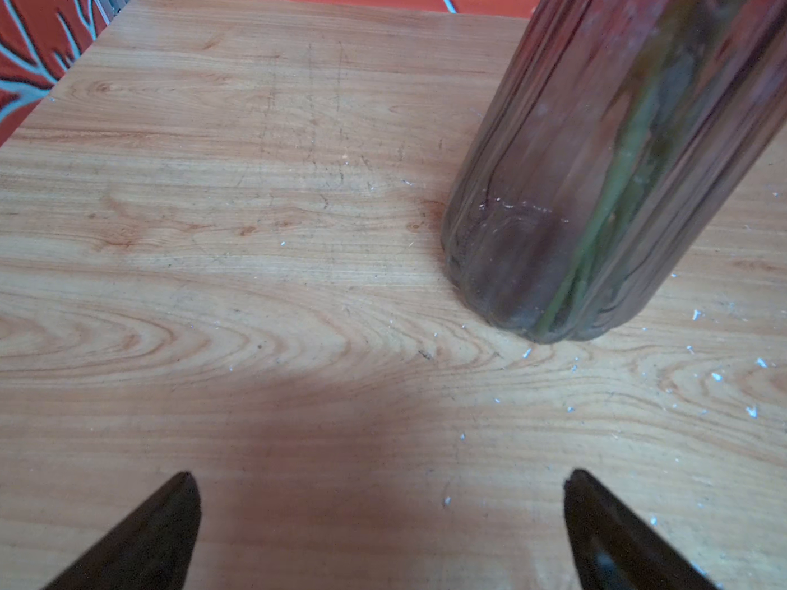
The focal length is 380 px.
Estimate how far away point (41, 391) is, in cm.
16.8
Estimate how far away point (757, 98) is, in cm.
9.5
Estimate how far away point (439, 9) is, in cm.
38.7
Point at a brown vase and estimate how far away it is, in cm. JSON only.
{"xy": [674, 50], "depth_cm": 9.2}
